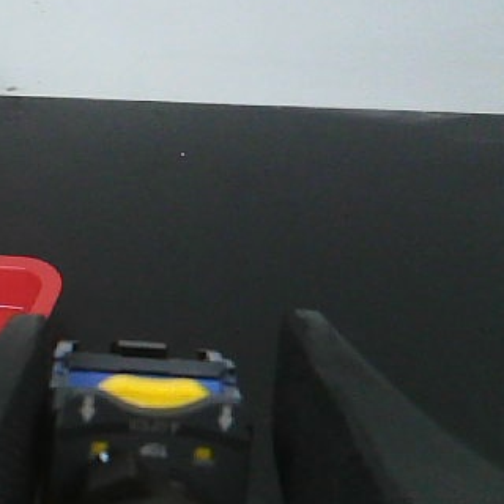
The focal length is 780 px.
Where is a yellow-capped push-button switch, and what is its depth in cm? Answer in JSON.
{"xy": [144, 391], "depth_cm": 9.6}
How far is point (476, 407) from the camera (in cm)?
46.9
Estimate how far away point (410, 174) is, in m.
0.721
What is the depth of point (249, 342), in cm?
52.4
